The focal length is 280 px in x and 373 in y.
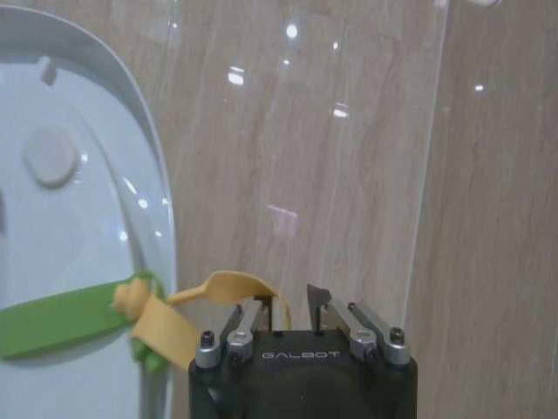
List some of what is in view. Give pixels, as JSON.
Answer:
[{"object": "band", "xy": [230, 286]}]

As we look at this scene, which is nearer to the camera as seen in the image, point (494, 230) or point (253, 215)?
point (494, 230)

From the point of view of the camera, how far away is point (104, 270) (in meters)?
0.17

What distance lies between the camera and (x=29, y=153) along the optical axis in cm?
18.8

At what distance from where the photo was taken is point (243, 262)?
1.562ft

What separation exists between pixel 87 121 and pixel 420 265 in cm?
47.9

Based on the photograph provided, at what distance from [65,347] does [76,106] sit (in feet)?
0.50

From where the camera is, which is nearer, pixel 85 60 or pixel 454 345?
pixel 85 60

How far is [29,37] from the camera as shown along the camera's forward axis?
247mm

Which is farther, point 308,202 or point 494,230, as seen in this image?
point 308,202

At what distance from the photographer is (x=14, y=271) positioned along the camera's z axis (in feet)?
0.55

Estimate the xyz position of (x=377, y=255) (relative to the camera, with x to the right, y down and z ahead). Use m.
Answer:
(0.167, 0.049, 0.490)

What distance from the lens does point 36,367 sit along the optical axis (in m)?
0.16

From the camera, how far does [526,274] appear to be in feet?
0.96

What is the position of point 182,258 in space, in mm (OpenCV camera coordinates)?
(-162, 51, 466)

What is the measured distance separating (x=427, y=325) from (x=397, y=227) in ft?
0.42

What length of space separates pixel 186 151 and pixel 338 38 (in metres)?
0.31

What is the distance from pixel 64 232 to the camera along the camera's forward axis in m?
0.17
